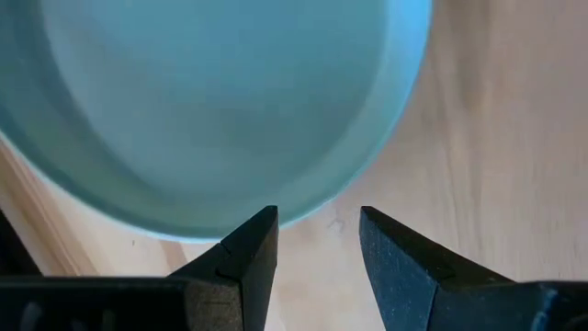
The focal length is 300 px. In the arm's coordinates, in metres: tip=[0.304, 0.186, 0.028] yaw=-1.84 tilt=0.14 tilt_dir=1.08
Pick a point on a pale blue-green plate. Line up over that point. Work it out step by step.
Pale blue-green plate: pixel (211, 101)
Going straight down, the gripper lands at: (325, 201)
Offset right in the picture ≈ -0.054 m
Offset up in the picture ≈ 0.039 m
Picture right, in the arm's axes = (cos(yaw), sin(yaw)) = (cos(-1.84), sin(-1.84)) = (-0.266, -0.964)
Picture up, in the arm's axes = (-sin(yaw), cos(yaw)) = (0.964, -0.266)
Move = offset right × picture right + offset up × picture up = -0.054 × (-0.266, -0.964) + 0.039 × (0.964, -0.266) = (0.052, 0.042) m
Target = tip + move = (0.304, 0.186) + (0.052, 0.042) = (0.356, 0.228) m
Length of the move = √(0.052² + 0.042²) = 0.067 m
Lined up to begin with (within 0.02 m)? 0.067 ≥ 0.02, so no
